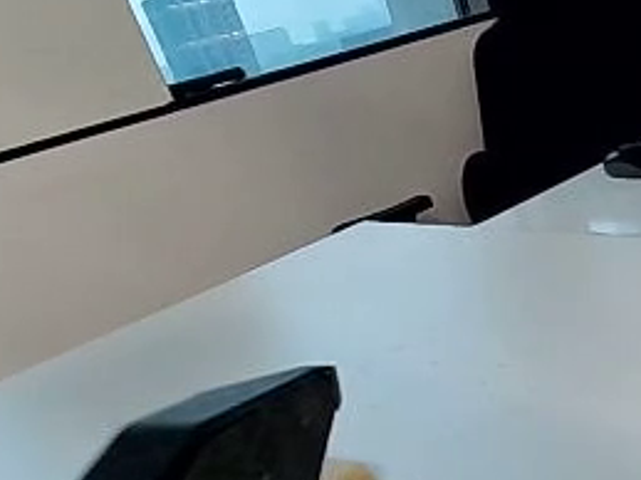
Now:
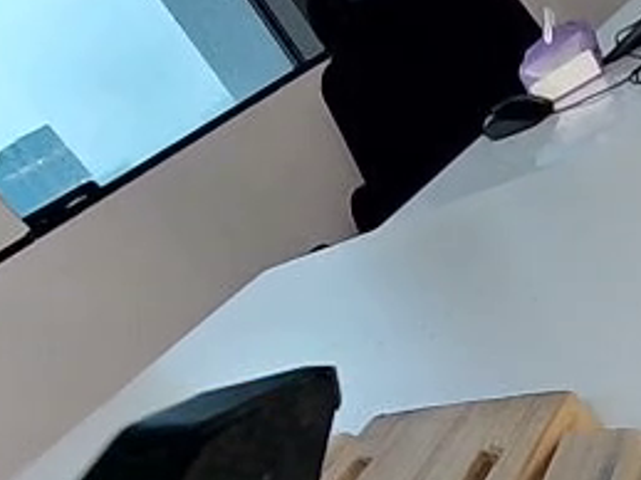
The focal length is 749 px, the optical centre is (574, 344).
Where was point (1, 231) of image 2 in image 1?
[144, 90]
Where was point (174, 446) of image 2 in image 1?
on the gripper
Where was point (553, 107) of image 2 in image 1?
out of view
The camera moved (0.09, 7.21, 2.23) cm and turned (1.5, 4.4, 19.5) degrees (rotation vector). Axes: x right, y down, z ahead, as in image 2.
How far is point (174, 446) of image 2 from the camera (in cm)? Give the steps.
Same point in image 1: it moves with the camera, so can't triangulate
Estimated depth: about 7.3 cm
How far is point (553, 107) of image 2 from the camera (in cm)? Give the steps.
Same point in image 1: out of view, so can't triangulate
Estimated depth: about 90.9 cm
